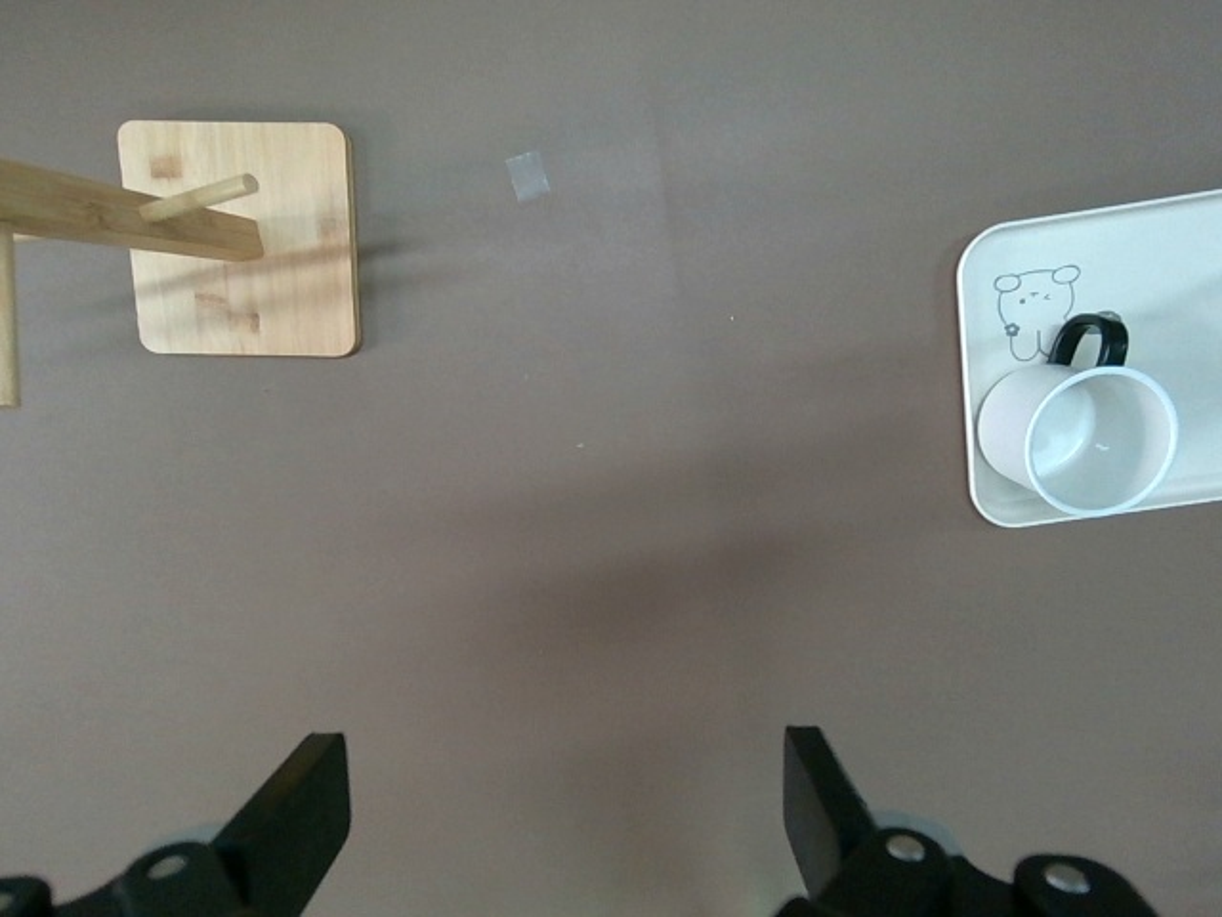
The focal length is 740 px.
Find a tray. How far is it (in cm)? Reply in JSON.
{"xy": [1142, 262], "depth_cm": 51.3}
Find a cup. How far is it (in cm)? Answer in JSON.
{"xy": [1089, 438], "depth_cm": 54.0}
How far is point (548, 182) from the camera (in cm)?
51.4
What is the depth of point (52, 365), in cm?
54.9
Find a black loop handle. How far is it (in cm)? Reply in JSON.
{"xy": [1114, 348], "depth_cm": 45.3}
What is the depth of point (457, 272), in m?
0.53
